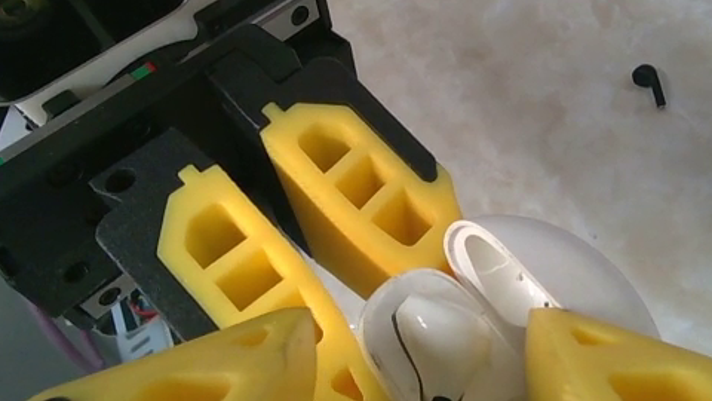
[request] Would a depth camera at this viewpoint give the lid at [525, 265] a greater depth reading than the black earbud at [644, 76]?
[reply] no
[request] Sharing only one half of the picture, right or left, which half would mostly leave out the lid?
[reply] left
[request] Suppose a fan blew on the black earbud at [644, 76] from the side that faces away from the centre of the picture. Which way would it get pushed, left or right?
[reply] left
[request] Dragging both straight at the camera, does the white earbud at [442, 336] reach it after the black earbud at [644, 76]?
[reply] no
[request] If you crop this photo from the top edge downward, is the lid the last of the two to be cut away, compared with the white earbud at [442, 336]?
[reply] no
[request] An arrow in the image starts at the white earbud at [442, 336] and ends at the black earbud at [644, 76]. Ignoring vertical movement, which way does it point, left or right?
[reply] right
